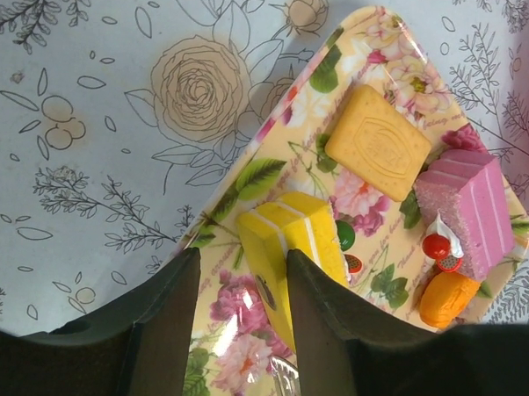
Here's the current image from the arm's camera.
A tray lid slides in from the camera's right side. Which is hidden last: the yellow biscuit cake at <378, 145> or the pink cake at <458, 189>?
=> the yellow biscuit cake
Nudge the yellow biscuit cake at <378, 145> a little rightward in the picture: are the pink cake at <458, 189> and the yellow biscuit cake at <378, 145> then closer together or further apart?
=> closer together
